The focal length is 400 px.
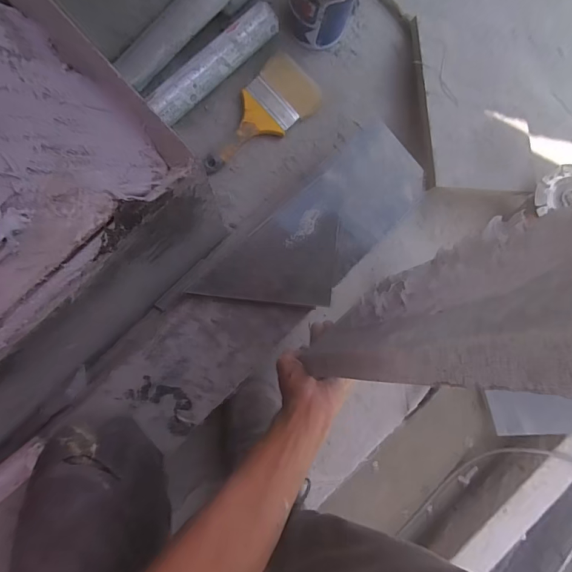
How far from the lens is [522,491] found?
1389 millimetres

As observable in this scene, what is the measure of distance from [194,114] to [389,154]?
0.312 m

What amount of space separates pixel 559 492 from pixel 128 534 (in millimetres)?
1558

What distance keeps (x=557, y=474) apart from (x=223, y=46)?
1.652 metres

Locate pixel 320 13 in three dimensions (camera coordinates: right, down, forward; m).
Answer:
(0.049, -0.393, 0.575)

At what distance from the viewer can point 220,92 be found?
0.640 m

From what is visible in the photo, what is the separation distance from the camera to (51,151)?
0.853ft

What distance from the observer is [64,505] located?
0.413 meters

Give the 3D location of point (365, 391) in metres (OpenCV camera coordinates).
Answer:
(0.138, 0.183, 0.695)

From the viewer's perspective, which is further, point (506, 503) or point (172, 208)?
point (506, 503)

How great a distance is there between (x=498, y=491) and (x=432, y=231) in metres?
1.220

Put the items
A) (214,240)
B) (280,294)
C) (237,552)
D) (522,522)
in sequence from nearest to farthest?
1. (237,552)
2. (280,294)
3. (214,240)
4. (522,522)

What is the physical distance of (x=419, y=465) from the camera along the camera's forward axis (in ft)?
5.085

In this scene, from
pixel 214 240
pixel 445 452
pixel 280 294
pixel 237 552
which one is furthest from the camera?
pixel 445 452

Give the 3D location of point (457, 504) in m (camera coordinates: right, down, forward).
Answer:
(0.661, 0.844, 1.540)

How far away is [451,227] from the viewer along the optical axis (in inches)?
27.68

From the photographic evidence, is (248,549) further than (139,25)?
No

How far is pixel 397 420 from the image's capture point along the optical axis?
703mm

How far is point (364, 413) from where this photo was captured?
699 mm

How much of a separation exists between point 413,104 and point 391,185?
16.0 cm

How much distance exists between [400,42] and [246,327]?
1.772 ft

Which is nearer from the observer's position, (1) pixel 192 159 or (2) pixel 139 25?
(1) pixel 192 159

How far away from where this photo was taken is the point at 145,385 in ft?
1.864
